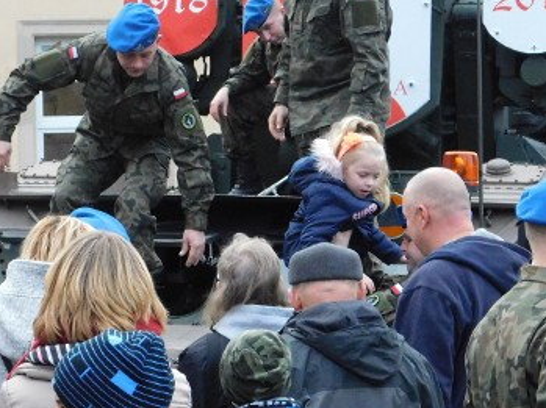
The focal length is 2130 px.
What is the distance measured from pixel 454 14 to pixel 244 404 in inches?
220

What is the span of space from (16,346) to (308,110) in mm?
3139

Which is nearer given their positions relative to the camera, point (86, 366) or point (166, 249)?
point (86, 366)

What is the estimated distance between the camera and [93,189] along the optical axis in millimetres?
8394

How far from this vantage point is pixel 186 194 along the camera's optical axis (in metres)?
8.13

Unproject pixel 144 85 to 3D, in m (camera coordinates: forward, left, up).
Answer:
(8.12, 0.49, 0.45)

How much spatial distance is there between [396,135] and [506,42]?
66 centimetres

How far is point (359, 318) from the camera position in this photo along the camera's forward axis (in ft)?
17.1

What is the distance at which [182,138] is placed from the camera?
26.7 feet

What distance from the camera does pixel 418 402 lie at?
5.31 metres

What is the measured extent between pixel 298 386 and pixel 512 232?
329 centimetres

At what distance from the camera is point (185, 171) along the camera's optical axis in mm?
8079

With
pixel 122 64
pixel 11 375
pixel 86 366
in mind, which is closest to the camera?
pixel 86 366

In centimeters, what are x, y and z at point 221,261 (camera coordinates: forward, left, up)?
(580, 14, -16)

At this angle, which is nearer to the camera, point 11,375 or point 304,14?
point 11,375

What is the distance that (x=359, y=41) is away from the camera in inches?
319

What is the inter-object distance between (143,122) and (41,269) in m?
3.04

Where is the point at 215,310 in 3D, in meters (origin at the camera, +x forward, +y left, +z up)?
(5.72, 0.16, -0.29)

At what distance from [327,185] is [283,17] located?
1.96m

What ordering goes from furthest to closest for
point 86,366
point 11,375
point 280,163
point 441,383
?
point 280,163 > point 441,383 > point 11,375 > point 86,366

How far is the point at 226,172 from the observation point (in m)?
9.96

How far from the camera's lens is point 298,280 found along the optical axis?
5.39 meters

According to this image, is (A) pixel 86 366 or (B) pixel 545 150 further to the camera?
(B) pixel 545 150
